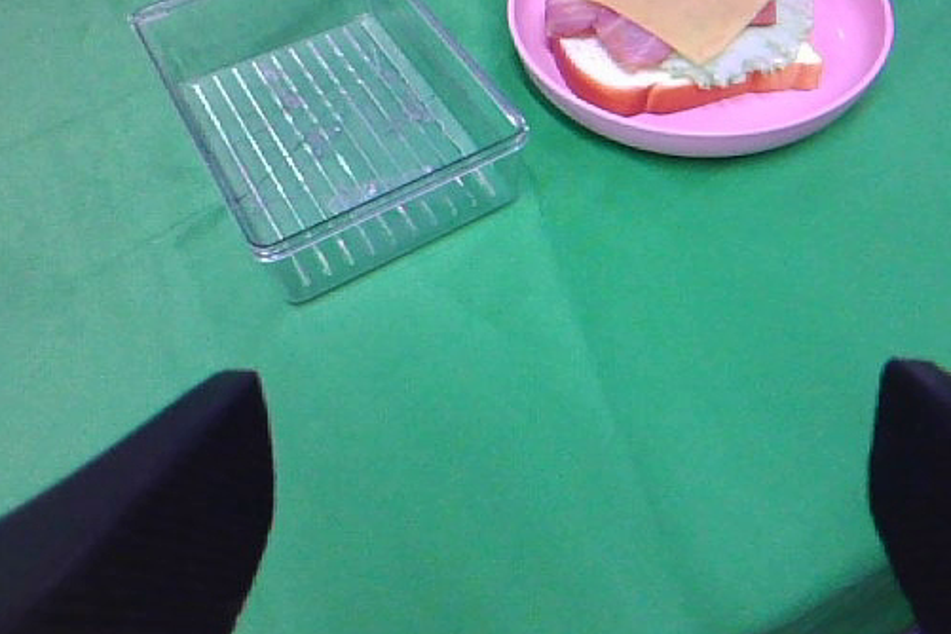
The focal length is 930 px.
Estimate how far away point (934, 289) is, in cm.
43.2
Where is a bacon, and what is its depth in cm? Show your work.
Position in the image: (568, 12)
Endpoints: (545, 9), (598, 9)
Span in pixels = 598 − 545 = 53 px
True span ≈ 3.0 cm
Distance = focal length × true span ÷ span in pixels = 930 × 3.0 ÷ 53 = 52.6 cm
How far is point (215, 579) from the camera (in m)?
0.103
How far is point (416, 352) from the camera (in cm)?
41.1
